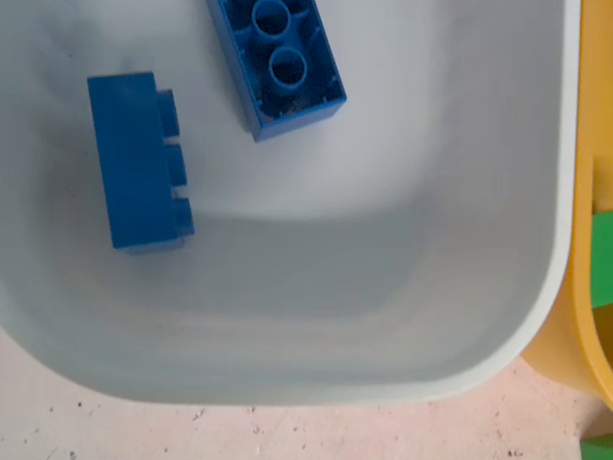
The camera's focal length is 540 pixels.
Swinging the camera to the left, is the small blue lego at pixel <134, 110> lost from view earlier or later than the middle of the current shot?
(A) earlier
(B) later
B

Compared with the left side of the image, does the right side show more or less of the small blue lego at pixel <134, 110>?
(A) more
(B) less
B

